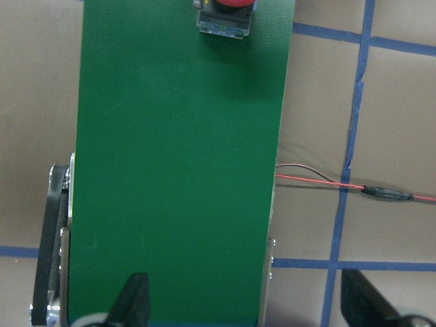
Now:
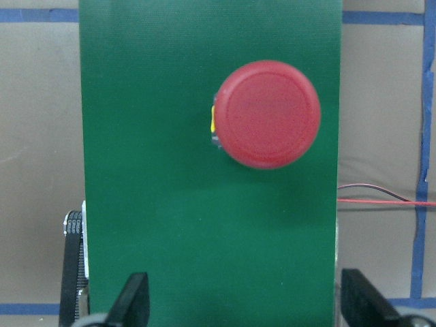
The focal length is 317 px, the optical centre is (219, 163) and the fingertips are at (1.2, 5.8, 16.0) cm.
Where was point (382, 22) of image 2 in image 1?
[328, 37]
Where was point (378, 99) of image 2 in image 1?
[318, 98]
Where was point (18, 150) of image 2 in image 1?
[7, 107]
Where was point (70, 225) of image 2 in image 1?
[53, 182]
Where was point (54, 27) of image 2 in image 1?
[51, 1]
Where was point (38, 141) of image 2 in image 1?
[26, 101]
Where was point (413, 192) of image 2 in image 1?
[339, 176]
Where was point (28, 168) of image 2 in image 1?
[15, 125]
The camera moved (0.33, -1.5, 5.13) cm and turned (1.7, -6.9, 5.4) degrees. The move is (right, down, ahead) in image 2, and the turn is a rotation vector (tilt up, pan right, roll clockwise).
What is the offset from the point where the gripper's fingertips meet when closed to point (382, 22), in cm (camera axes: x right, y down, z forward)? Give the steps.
Same point in image 1: (328, 37)
Lens distortion: small
Corrected for the turn = (328, 37) rotated by (-1.7, 6.9, -5.4) degrees = (358, 30)
Parallax in x = 358 − 382 = -24 px
Pixels from centre = 358 − 219 = 139 px
Depth = (focal length × move right − pixels from centre × move ahead) ÷ parallax = (317 × 0.33 − 139 × 5.13) ÷ (-24) = (104.61 − 713.07) ÷ (-24) = -608.46 ÷ (-24) = 25.4 cm
Right of the camera = (x − centre x) × depth ÷ focal length = (382 − 219) × 25.4 ÷ 317 = 13.1 cm
Down from the camera = (y − centre y) × depth ÷ focal length = (22 − 163) × 25.4 ÷ 317 = -11.3 cm
From the fingertips = (right, down, depth) − fingertips = (13.1, -11.3, 25.4) − (1.2, 5.8, 16.0) = (11.9, -17.1, 9.4) cm
If I closed now, would that point be between the fingertips? no
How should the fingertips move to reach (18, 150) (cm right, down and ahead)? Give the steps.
Same point in image 1: (7, 107)
Lens distortion: small
Corrected for the turn = (7, 107) rotated by (-1.7, 6.9, -5.4) degrees = (56, 137)
Parallax in x = 56 − 18 = 38 px
Pixels from centre = 56 − 219 = -163 px
Depth = (focal length × move right − pixels from centre × move ahead) ÷ parallax = (317 × 0.33 − (-163) × 5.13) ÷ 38 = (104.61 − (-836.19)) ÷ 38 = 940.8 ÷ 38 = 24.8 cm
Right of the camera = (x − centre x) × depth ÷ focal length = (18 − 219) × 24.8 ÷ 317 = -15.7 cm
Down from the camera = (y − centre y) × depth ÷ focal length = (150 − 163) × 24.8 ÷ 317 = -1.0 cm
From the fingertips = (right, down, depth) − fingertips = (-15.7, -1.0, 24.8) − (1.2, 5.8, 16.0) = (-16.9, -6.8, 8.8) cm
If I closed now, would that point be between the fingertips? no
